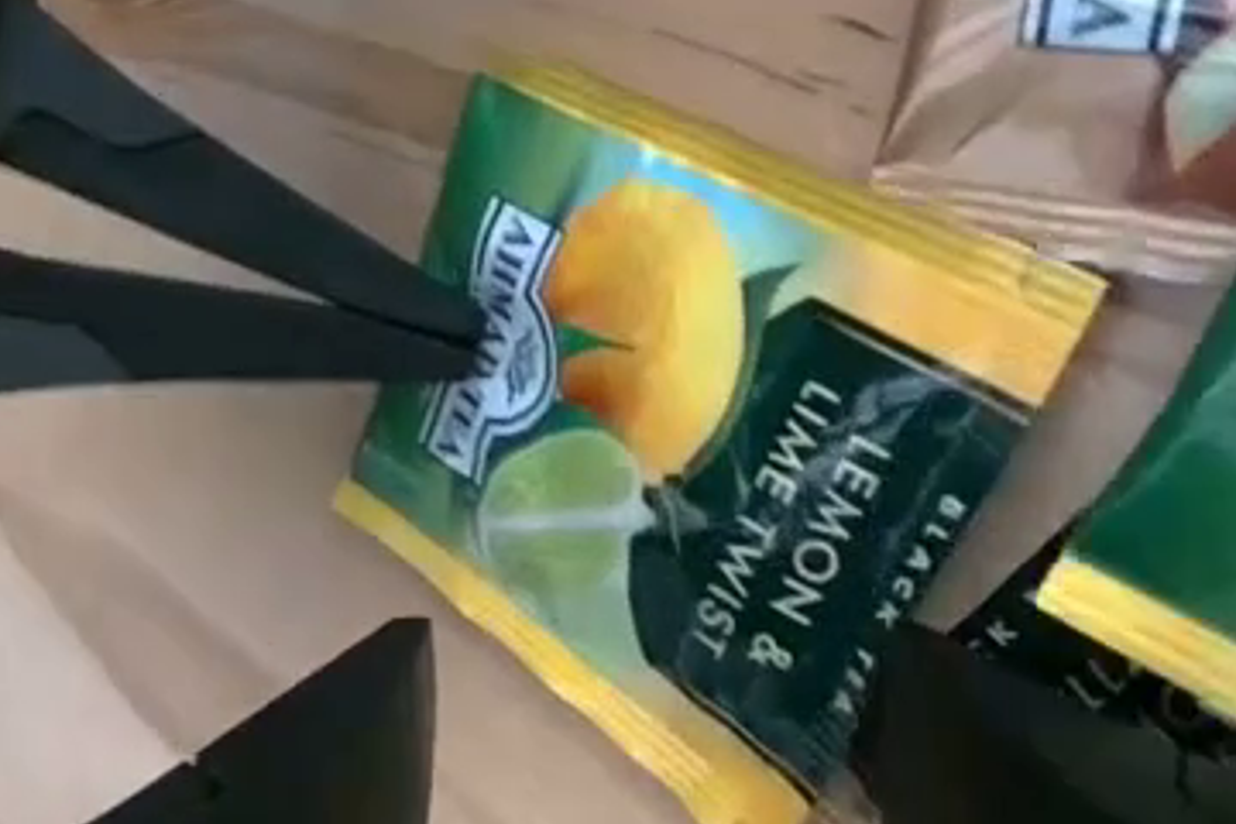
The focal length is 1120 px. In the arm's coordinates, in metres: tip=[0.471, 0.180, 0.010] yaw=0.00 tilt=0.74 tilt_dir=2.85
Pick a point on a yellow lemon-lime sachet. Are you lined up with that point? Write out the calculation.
Yellow lemon-lime sachet: at (684, 489)
Where the gripper would land, going straight down: (715, 639)
Offset right in the picture ≈ -0.004 m
Offset up in the picture ≈ 0.015 m
Picture right, in the arm's axes = (cos(yaw), sin(yaw)) = (cos(0.00), sin(0.00)) = (1.000, 0.000)
Picture up, in the arm's axes = (-sin(yaw), cos(yaw)) = (0.000, 1.000)
Move = offset right × picture right + offset up × picture up = -0.004 × (1.000, 0.000) + 0.015 × (0.000, 1.000) = (-0.004, 0.015) m
New position = tip + move = (0.471, 0.180) + (-0.004, 0.015) = (0.467, 0.195) m
Distance to move = √((-0.004)² + 0.015²) = 0.016 m
Lined up (within 0.02 m)? 0.016 < 0.02, so yes
